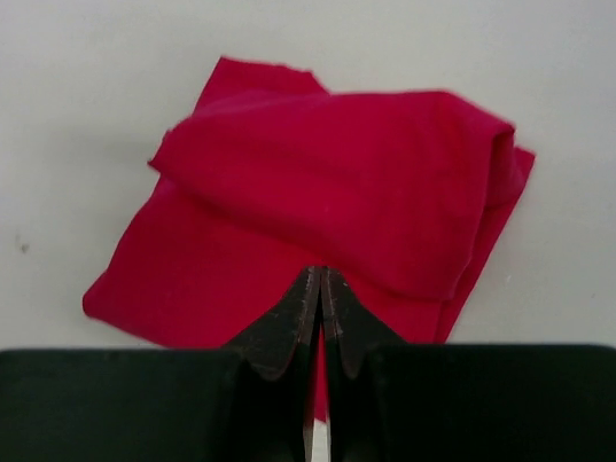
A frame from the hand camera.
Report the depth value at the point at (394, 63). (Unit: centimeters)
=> 34.0 centimeters
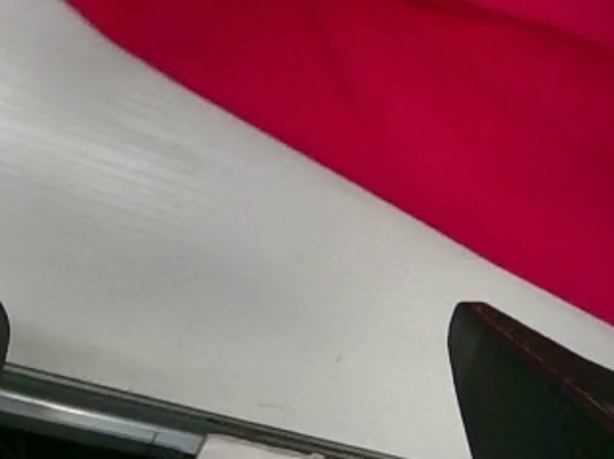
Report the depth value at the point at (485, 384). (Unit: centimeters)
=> 12.6 centimeters
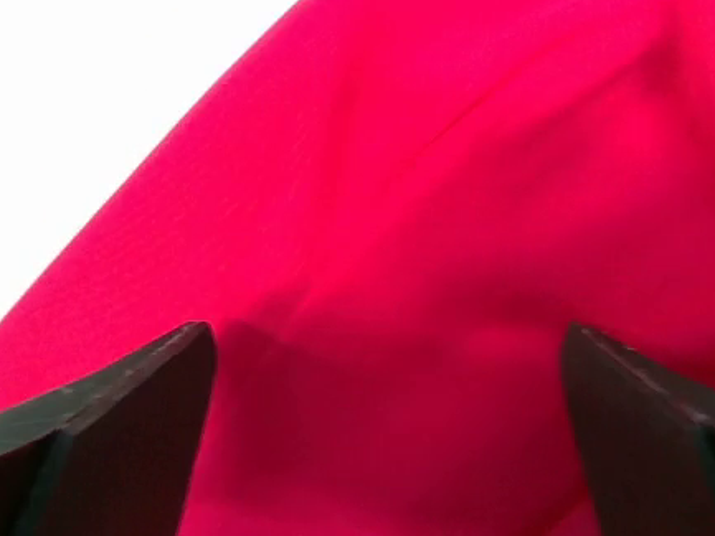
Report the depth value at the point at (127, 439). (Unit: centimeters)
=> 10.5 centimeters
